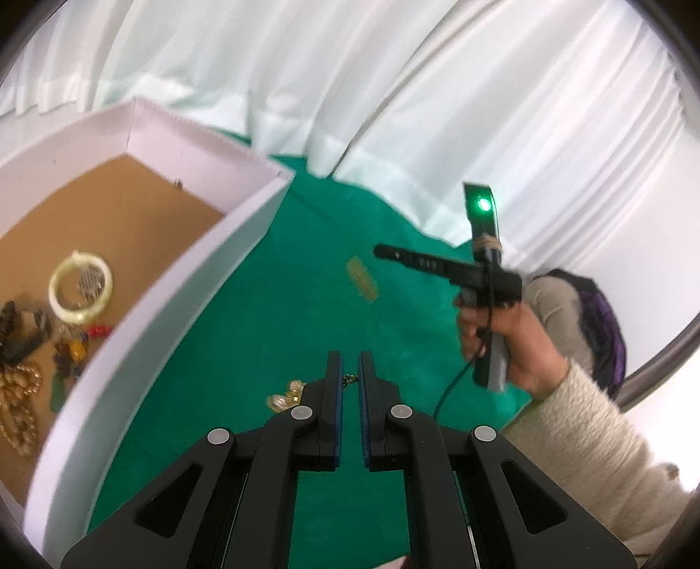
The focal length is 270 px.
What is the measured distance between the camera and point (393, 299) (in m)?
0.420

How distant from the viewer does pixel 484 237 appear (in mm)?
216

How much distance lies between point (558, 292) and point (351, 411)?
0.920 m

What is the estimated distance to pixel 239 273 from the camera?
0.298 metres

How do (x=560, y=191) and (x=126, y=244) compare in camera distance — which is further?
(x=560, y=191)

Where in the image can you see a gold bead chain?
[20,407]

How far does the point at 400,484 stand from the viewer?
23.2 centimetres

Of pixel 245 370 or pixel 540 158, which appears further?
pixel 540 158

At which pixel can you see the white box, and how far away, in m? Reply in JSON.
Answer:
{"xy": [228, 245], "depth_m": 0.210}

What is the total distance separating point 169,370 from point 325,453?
20.2 centimetres

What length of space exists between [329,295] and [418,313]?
0.542 ft

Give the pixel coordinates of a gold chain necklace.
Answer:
(287, 394)

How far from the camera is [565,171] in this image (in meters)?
0.599

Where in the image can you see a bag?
(586, 315)

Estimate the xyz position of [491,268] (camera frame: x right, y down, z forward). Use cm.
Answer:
(12.3, -1.8, 20.6)

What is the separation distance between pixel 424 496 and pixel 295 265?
0.334 m

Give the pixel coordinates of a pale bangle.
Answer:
[81, 287]

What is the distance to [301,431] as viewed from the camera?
67mm

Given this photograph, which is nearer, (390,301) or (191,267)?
(191,267)

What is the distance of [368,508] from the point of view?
20.0cm

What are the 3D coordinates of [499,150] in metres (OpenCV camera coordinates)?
(0.368, -0.335, 0.510)

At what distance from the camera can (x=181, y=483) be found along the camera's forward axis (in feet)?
0.140
